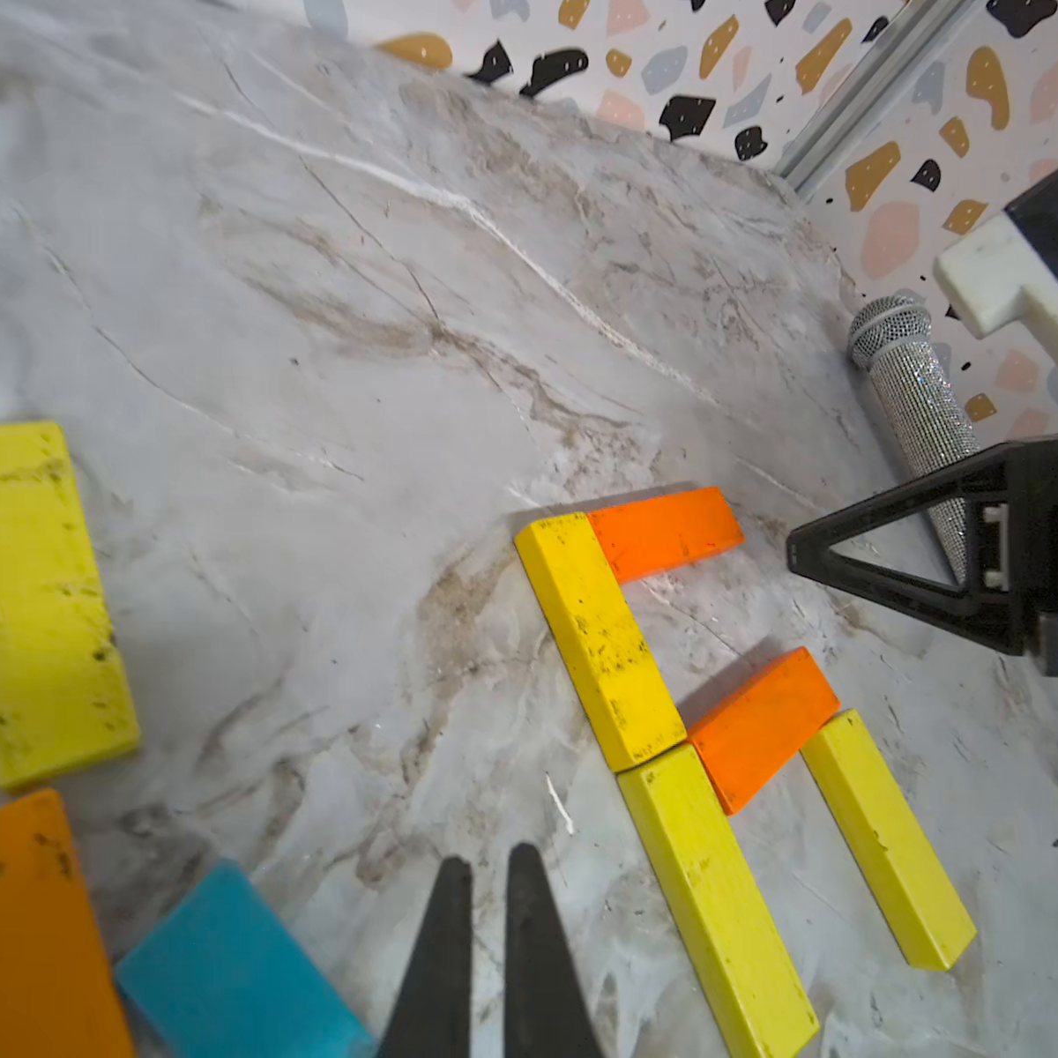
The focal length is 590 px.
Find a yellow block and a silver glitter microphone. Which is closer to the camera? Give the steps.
Yellow block: pixel (51, 692), depth ≈ 14.1 cm
Silver glitter microphone: pixel (892, 354), depth ≈ 41.5 cm
Comparison: 14.1 < 41.5
Answer: yellow block
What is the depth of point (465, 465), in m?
0.246
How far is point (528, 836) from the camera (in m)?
0.192
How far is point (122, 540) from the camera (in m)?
0.177
